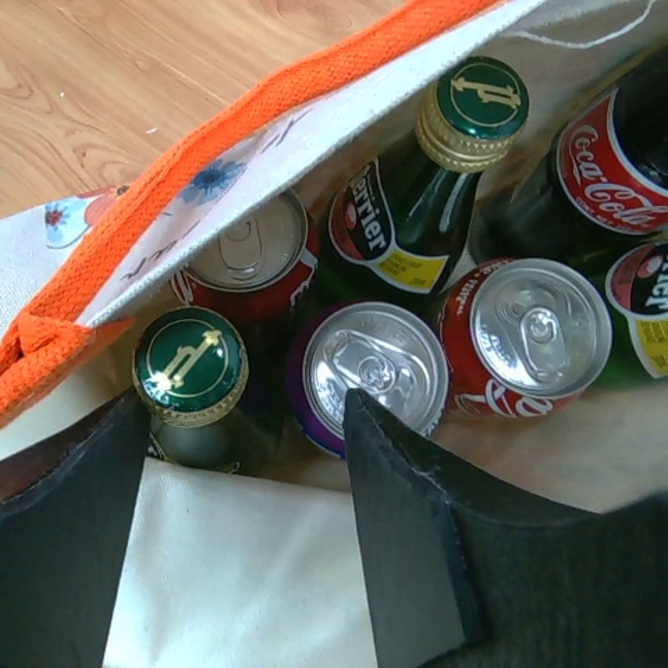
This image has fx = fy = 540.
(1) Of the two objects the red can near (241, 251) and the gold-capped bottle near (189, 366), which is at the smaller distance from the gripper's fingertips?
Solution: The gold-capped bottle
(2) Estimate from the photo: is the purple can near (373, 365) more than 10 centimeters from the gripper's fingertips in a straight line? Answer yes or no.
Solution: No
